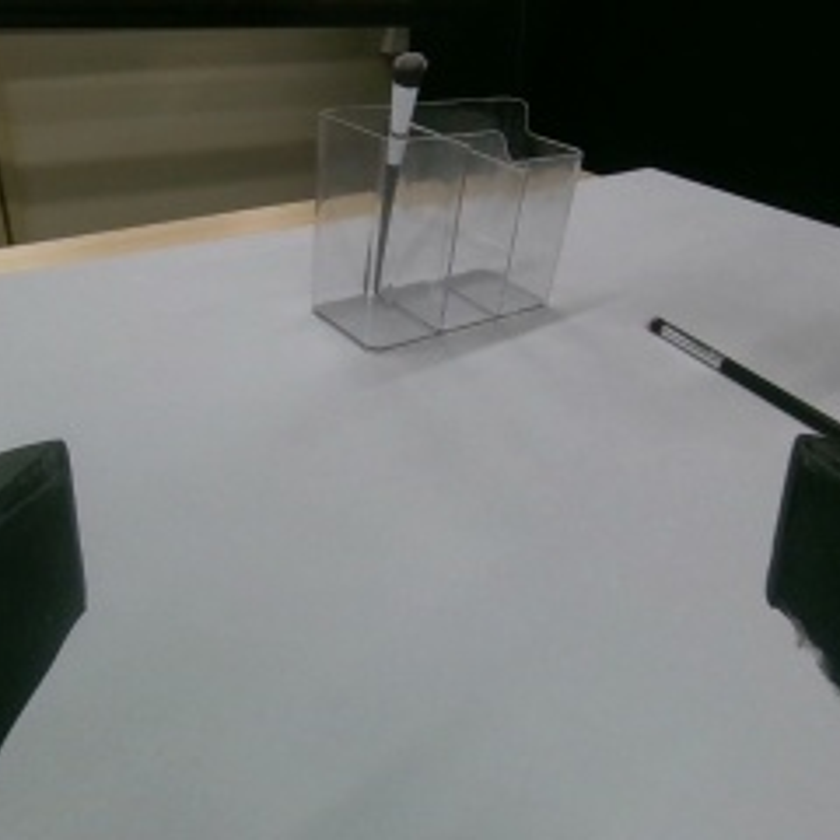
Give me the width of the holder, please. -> approx. 13.0 centimeters
